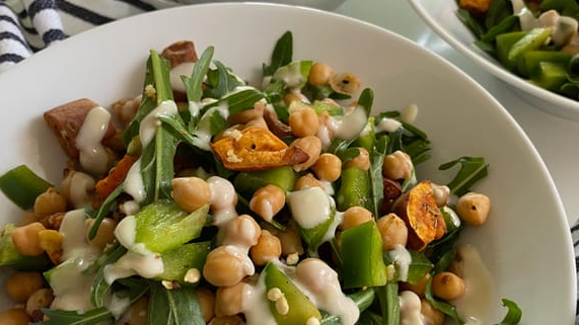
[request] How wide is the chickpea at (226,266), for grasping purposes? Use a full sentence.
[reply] In reality, the chickpea at (226,266) is 0.6in wide.
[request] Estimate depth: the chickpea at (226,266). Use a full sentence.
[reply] Measured from the camera, the chickpea at (226,266) is 14.4in away.
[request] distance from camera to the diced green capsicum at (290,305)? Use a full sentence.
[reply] The image puts the diced green capsicum at (290,305) at a depth of 14.3in.
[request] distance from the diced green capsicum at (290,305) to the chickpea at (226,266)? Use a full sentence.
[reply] The diced green capsicum at (290,305) and the chickpea at (226,266) sit about 1.0in from each other.
